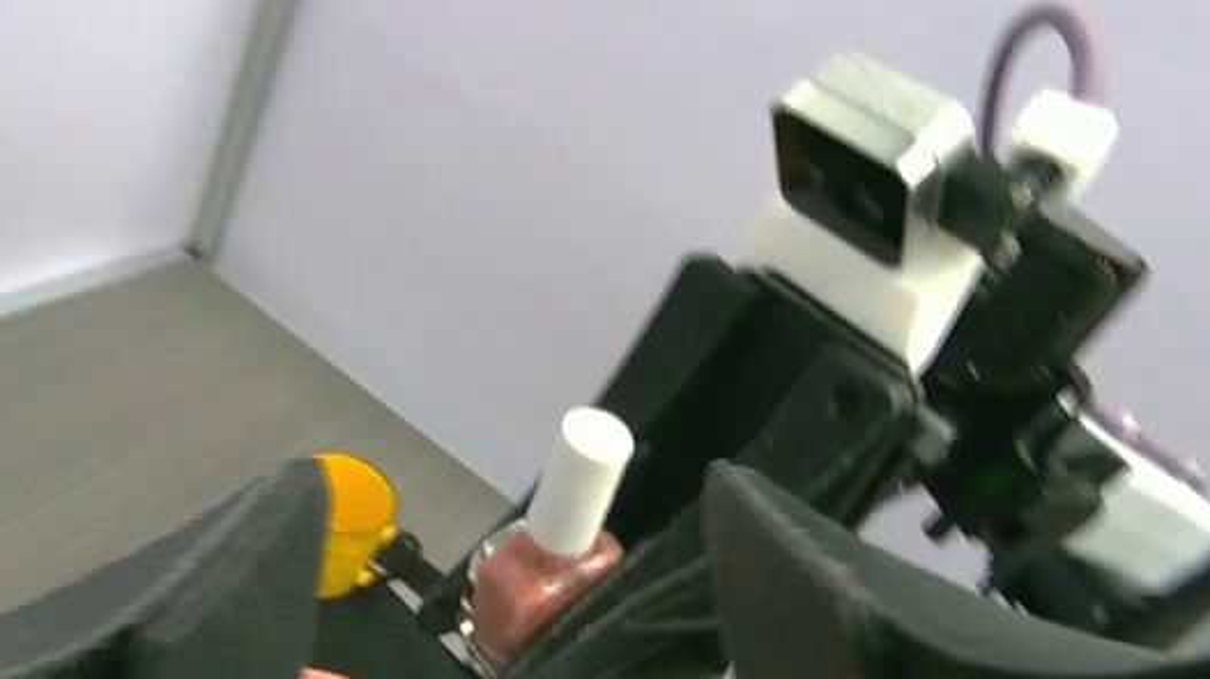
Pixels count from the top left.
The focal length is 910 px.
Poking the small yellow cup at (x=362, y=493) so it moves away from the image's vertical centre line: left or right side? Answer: right
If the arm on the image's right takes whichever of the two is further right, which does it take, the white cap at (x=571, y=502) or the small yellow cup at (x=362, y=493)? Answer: the white cap
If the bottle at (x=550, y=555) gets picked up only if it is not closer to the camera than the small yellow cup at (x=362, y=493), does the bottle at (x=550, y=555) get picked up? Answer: no
